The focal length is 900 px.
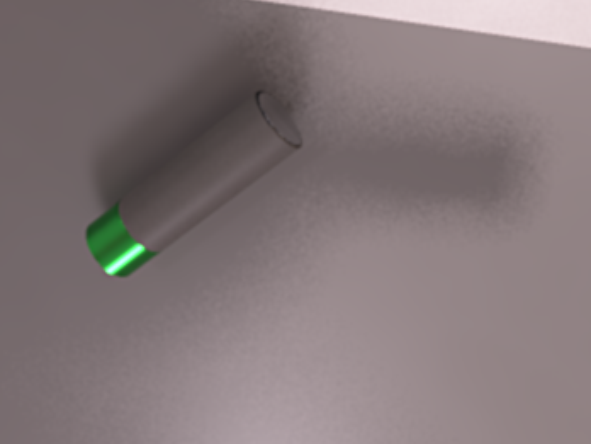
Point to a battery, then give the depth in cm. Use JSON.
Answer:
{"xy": [194, 184], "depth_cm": 18.2}

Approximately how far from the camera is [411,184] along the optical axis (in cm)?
19.4

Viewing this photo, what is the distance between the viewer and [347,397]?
0.22 meters

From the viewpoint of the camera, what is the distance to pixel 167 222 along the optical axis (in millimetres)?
186

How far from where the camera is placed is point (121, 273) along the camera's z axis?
0.20m

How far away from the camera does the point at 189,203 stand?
184mm

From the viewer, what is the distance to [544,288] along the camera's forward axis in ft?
0.67

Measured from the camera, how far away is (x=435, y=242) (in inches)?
7.92

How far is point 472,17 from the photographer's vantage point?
17.5 centimetres
